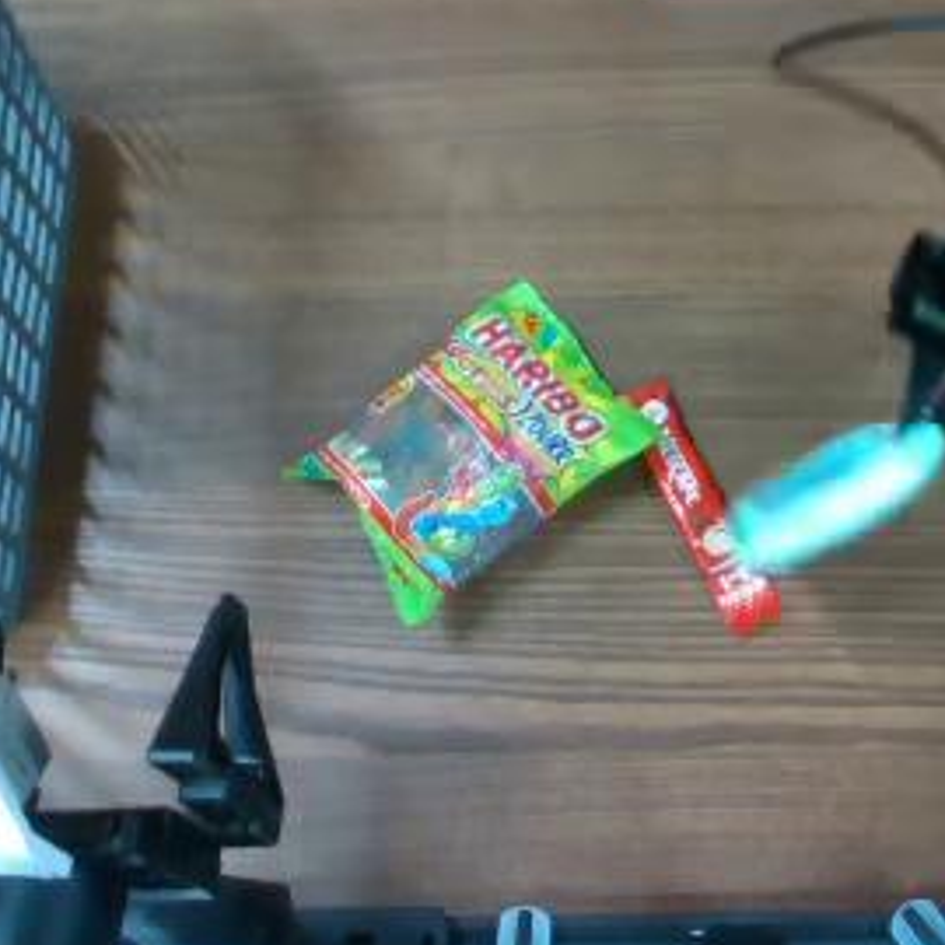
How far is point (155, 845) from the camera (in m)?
0.530
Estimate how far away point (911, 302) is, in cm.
76.0
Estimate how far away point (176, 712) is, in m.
0.549
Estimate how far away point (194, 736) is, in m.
0.538
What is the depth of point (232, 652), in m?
0.593
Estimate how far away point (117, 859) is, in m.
0.539
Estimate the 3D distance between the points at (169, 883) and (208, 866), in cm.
1.6
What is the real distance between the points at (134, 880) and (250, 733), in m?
0.063
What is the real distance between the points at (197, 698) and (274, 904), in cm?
19.2
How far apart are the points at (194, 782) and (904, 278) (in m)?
0.395
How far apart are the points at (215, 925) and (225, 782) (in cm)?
18.0
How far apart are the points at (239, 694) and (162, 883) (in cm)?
7.0
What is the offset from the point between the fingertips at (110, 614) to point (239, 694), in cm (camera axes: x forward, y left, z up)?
-1.9, -5.5, -2.7
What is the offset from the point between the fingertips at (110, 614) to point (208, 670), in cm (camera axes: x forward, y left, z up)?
-4.6, -5.1, -1.3
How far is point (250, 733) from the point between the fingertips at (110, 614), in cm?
7.5
